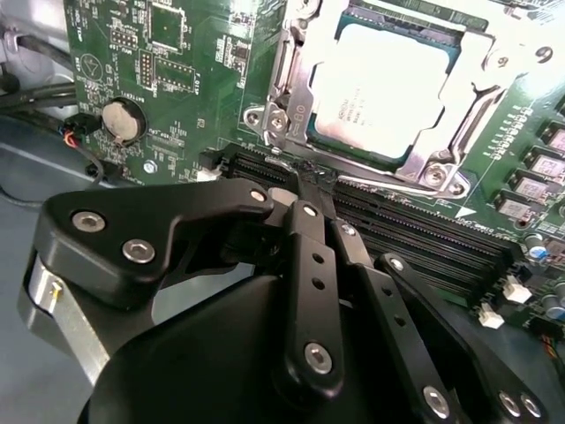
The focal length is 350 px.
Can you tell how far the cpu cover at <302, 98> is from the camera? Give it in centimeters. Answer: 14.0cm.
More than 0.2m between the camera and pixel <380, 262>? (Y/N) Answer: N.
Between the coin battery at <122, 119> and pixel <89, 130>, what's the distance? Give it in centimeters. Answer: 2.1cm.
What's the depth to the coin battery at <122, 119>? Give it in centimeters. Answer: 17.3cm.
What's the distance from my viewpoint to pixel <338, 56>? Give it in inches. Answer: 5.0in.
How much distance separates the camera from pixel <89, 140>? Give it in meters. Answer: 0.195m.
